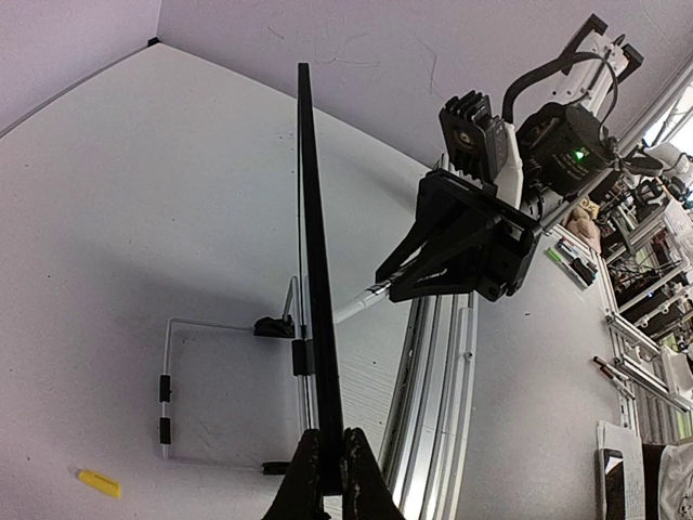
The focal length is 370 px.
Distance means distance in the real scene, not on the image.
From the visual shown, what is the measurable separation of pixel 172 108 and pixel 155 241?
0.298 meters

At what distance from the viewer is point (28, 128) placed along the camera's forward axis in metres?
0.433

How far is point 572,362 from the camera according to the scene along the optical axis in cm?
57.2

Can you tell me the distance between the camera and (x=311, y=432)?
8.6 centimetres

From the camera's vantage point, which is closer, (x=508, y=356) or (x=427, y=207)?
(x=427, y=207)

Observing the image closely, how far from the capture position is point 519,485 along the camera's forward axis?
38.8 centimetres

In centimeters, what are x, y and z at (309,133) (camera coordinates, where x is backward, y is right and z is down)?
(-14.1, -1.1, -4.7)

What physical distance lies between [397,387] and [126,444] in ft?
1.034

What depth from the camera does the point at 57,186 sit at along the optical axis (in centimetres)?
40.4

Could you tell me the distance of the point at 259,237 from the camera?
486mm

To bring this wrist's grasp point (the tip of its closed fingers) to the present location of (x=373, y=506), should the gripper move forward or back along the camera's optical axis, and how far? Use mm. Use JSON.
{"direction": "back", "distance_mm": 35}

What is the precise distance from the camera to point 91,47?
545mm

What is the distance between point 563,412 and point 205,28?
105.2cm

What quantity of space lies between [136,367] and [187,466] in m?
0.112

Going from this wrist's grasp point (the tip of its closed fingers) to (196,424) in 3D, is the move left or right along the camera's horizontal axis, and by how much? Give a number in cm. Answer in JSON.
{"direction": "left", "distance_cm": 14.0}

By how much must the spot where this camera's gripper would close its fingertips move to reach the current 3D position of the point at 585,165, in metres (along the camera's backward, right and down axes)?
(-0.132, 0.183, -0.117)

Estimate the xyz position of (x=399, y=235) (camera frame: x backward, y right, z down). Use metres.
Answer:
(-0.596, 0.101, -0.029)

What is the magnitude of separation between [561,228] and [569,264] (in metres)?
0.138

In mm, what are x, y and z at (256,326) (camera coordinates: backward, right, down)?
(-404, -91, 83)

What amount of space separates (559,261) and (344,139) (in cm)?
55.3

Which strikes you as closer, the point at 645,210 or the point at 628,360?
the point at 628,360

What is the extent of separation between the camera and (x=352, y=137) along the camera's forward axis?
72.8 centimetres

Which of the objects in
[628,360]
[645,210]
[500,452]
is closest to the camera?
[500,452]

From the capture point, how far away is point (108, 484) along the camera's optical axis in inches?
9.79

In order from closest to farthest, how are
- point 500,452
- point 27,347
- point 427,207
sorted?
point 427,207, point 27,347, point 500,452

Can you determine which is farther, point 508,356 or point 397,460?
point 508,356

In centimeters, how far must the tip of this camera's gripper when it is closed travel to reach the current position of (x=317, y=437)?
1.4
